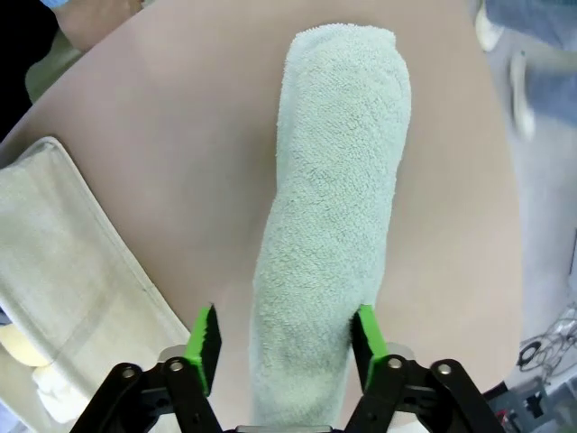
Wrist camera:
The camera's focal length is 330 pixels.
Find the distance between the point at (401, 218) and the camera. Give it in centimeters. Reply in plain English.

The distance from the camera to the point at (401, 218) is 26.9 centimeters.

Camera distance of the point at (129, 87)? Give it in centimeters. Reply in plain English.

The point at (129, 87) has a depth from the camera of 21.8 centimeters.

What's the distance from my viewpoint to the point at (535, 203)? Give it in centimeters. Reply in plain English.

The point at (535, 203) is at a depth of 124.0 centimeters.

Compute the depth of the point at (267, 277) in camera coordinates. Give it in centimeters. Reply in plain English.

The point at (267, 277) sits 14.0 centimeters from the camera.

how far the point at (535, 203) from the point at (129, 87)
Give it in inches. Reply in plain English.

The point at (535, 203) and the point at (129, 87) sit about 65.0 inches from each other.

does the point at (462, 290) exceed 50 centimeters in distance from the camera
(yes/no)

No.

